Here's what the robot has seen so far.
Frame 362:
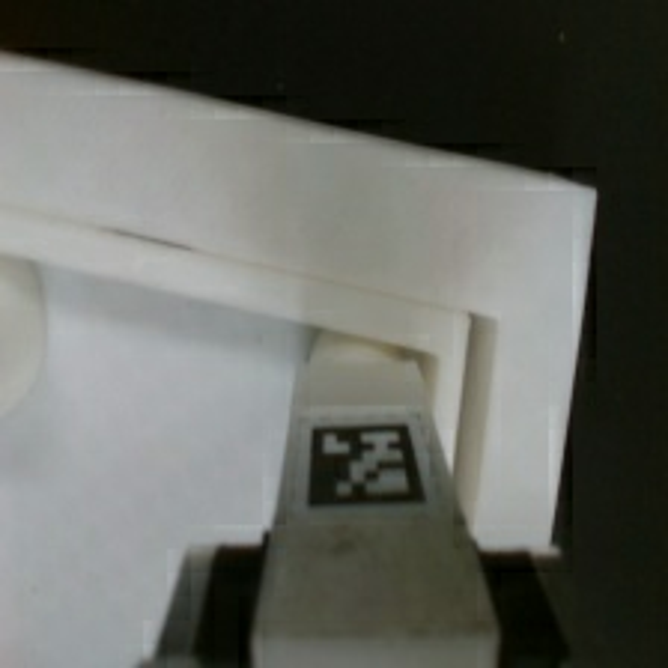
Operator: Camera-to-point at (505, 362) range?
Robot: 0.118 m
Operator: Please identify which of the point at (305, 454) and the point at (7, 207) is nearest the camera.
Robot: The point at (305, 454)
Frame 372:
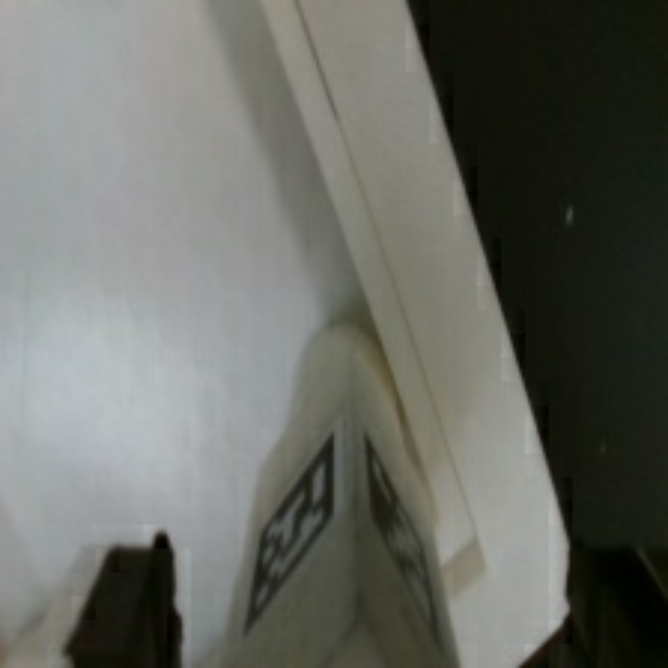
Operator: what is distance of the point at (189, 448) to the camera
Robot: 0.153 m
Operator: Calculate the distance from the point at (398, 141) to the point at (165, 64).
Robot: 0.070 m
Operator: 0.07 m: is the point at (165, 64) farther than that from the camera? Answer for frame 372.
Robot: Yes
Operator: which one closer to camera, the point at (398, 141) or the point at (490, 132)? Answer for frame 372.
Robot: The point at (398, 141)
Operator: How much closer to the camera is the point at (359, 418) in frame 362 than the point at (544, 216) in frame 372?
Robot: 0.049 m
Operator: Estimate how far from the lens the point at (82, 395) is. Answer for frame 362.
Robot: 0.151 m
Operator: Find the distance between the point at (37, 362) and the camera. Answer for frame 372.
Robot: 0.148 m
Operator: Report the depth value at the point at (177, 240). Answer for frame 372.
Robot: 0.143 m
